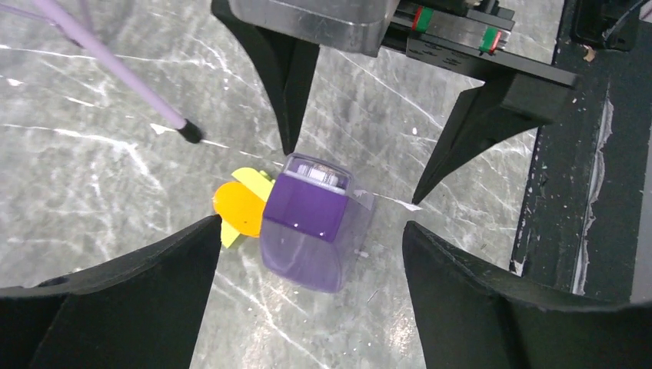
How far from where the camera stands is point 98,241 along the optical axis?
1.177 feet

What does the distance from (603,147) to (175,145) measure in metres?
0.483

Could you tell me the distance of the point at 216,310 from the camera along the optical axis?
34.2 cm

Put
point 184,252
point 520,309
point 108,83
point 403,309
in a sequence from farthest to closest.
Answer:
point 108,83 → point 403,309 → point 184,252 → point 520,309

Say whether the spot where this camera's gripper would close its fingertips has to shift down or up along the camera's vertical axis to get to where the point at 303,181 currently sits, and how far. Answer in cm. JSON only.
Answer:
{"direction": "up", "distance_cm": 2.0}

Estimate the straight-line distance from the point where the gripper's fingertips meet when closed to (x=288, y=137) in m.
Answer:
0.084

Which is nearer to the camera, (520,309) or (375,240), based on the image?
(520,309)

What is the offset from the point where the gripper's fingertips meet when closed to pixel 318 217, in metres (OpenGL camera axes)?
(0.003, 0.003, -0.013)

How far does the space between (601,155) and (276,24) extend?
1.376ft

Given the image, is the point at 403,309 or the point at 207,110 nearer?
the point at 403,309

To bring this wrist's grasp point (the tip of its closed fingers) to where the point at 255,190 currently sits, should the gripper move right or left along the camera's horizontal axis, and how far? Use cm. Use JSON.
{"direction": "left", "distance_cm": 6.4}

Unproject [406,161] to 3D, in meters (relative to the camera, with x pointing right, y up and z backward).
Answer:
(0.091, 0.029, -0.372)

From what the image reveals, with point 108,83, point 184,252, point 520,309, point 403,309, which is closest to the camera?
point 520,309

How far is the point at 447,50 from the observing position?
12.0cm

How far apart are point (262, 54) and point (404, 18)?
0.071m

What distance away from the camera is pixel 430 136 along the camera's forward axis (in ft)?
1.239

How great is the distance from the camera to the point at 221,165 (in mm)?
375

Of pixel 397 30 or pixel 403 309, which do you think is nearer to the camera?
pixel 397 30

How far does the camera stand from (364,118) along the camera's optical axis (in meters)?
0.384

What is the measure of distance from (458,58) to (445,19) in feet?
0.054

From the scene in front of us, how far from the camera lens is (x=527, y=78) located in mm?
116

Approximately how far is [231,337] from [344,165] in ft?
0.705

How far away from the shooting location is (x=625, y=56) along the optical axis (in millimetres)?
390

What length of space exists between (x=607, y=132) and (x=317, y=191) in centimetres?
38.7

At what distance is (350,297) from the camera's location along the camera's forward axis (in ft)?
1.120

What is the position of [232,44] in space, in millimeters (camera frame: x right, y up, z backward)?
(-114, 176, -408)

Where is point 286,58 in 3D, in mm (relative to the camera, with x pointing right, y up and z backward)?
(-20, 65, -169)
